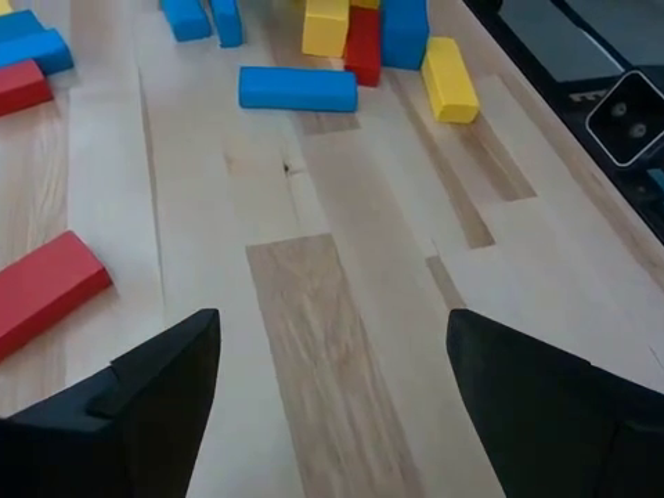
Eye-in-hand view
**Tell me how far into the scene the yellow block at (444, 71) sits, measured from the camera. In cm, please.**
It's about 30.0 cm away.

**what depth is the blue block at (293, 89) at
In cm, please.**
Roughly 28.0 cm.

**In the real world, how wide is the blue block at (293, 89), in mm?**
About 26 mm.

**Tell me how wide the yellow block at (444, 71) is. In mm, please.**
I'd estimate 29 mm.

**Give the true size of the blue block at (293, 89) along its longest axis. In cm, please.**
around 7.4 cm

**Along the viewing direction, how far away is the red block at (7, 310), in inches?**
About 7.4 in.

